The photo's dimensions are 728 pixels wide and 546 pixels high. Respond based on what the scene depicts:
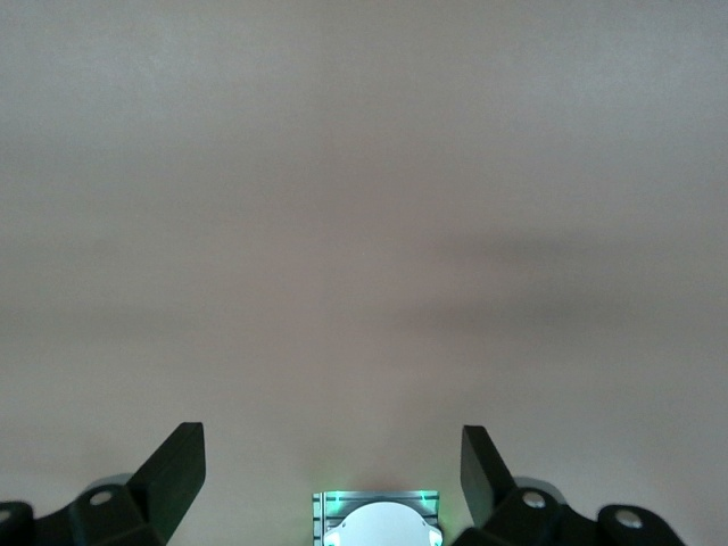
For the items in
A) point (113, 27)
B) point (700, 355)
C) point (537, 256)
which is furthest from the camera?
point (700, 355)

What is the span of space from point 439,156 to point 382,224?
10.5cm

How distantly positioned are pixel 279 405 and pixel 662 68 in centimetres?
63.1

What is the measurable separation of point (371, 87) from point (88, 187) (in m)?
0.350

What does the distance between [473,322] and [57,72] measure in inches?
22.32

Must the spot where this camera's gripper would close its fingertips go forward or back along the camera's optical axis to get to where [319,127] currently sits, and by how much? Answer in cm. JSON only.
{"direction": "forward", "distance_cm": 33.9}

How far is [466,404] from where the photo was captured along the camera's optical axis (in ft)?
2.039

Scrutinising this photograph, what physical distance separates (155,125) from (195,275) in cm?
18.0

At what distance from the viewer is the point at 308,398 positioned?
609 millimetres

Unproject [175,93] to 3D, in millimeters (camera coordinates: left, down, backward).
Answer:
(212, -201, -486)

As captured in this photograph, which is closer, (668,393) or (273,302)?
(273,302)

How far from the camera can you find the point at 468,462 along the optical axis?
0.140 metres

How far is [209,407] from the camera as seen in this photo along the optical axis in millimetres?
607

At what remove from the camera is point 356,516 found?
2.185 ft

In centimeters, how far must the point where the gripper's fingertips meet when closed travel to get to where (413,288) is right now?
41.1

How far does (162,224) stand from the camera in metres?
0.528

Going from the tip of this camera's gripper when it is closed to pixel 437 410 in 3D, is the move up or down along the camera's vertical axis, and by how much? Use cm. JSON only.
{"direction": "down", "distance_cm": 13.2}

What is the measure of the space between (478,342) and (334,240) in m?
0.237

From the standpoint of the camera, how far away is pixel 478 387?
0.614 meters

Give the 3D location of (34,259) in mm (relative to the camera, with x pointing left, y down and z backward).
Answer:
(408, -18, -535)

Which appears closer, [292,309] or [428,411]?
[292,309]

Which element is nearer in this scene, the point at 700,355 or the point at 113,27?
the point at 113,27

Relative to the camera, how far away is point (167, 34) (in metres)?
0.468

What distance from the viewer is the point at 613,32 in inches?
19.13

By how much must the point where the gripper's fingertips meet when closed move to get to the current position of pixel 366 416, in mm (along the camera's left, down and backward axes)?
(-11, 141, -457)

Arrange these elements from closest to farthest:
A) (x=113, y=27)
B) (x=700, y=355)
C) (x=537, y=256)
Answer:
(x=113, y=27)
(x=537, y=256)
(x=700, y=355)

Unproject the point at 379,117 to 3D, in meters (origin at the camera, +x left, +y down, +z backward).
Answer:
(-0.014, -0.180, -0.503)
